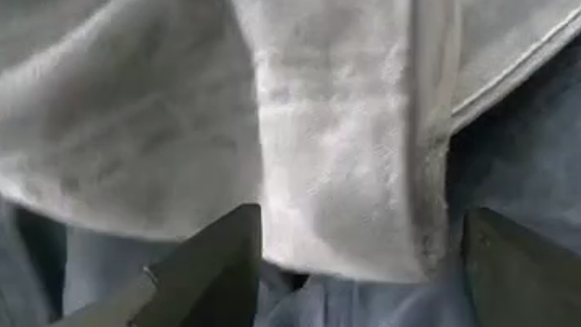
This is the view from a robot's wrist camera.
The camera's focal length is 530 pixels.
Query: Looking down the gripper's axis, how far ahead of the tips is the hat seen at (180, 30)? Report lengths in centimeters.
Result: 3.6 cm.
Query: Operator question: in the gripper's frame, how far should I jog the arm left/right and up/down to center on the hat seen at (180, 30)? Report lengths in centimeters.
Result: Move 4.6 cm left and 3.7 cm up.
